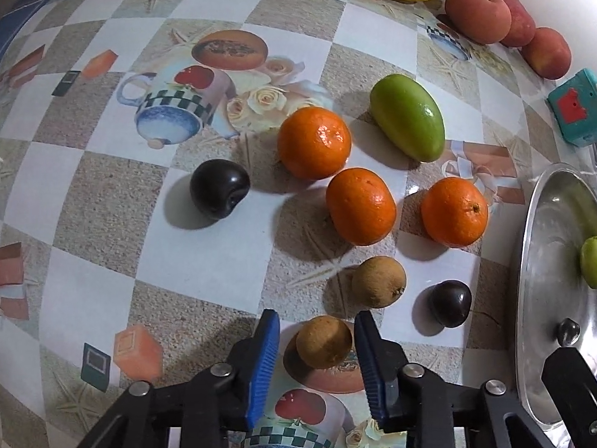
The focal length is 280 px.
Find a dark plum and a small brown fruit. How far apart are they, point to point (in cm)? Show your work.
Dark plum: pixel (218, 189), depth: about 11.4 cm
Small brown fruit: pixel (324, 341), depth: about 11.6 cm
Offset across the image: about 8.0 cm
Depth offset = 11.6 - 11.4 = 0.2 cm
Straight-line distance = sqrt(offset across the image^2 + depth offset^2) = sqrt(8.0^2 + 0.2^2) = 8.0 cm
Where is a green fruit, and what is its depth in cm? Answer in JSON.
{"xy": [407, 118], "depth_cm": 13.2}
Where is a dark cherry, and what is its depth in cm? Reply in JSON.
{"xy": [449, 303], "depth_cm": 13.4}
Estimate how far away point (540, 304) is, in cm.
17.3
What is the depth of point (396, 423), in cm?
6.4
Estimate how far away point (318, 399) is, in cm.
12.9
